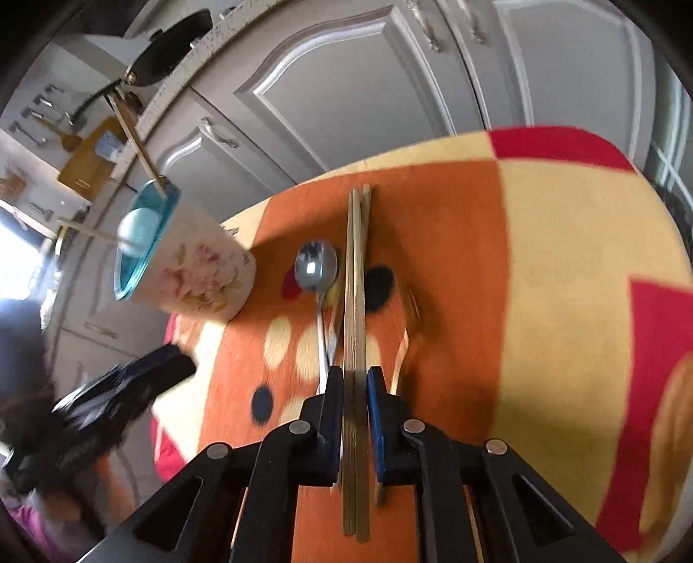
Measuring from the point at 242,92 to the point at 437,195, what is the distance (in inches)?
17.23

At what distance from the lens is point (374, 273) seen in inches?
7.36

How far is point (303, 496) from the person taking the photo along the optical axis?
150 millimetres

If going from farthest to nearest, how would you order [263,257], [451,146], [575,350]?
[263,257], [451,146], [575,350]

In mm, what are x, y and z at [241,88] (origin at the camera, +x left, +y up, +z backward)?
(197, 399, -335)

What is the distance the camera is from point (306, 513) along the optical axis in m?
0.144

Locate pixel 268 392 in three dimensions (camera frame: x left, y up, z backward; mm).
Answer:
(64, -68, -199)

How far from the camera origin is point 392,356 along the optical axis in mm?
158

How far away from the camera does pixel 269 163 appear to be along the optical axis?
0.526m

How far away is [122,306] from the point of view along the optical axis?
560 millimetres

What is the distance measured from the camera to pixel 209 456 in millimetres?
61

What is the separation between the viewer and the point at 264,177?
1.869ft

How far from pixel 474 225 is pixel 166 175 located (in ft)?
2.473

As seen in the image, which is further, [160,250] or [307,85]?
[307,85]

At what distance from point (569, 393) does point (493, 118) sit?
0.483 metres

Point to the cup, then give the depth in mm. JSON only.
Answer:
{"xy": [195, 272], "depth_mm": 199}

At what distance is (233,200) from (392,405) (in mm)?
734
